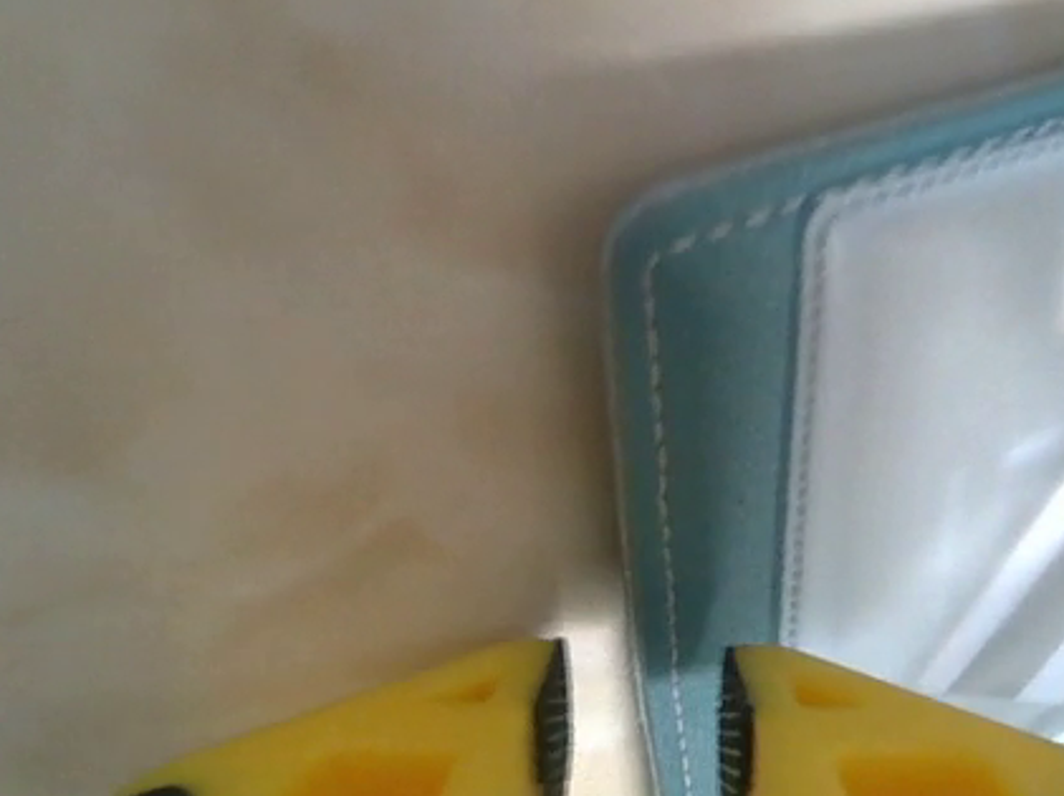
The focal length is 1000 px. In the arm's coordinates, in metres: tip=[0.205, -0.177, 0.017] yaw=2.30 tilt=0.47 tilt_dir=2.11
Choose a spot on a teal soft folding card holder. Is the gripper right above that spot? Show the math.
Teal soft folding card holder: at (713, 256)
Going straight down, the gripper lands at: (630, 662)
Gap right in the picture ≈ 0.008 m
Gap up in the picture ≈ 0.042 m
Picture right, in the arm's axes = (cos(yaw), sin(yaw)) = (cos(2.30), sin(2.30)) = (-0.666, 0.746)
Picture up, in the arm's axes = (-sin(yaw), cos(yaw)) = (-0.746, -0.666)
Move = gap right × picture right + gap up × picture up = 0.008 × (-0.666, 0.746) + 0.042 × (-0.746, -0.666) = (-0.037, -0.022) m
New position = tip + move = (0.205, -0.177) + (-0.037, -0.022) = (0.168, -0.199) m
Length of the move = √((-0.037)² + (-0.022)²) = 0.043 m
Lined up (within 0.02 m)? 0.043 ≥ 0.02, so no
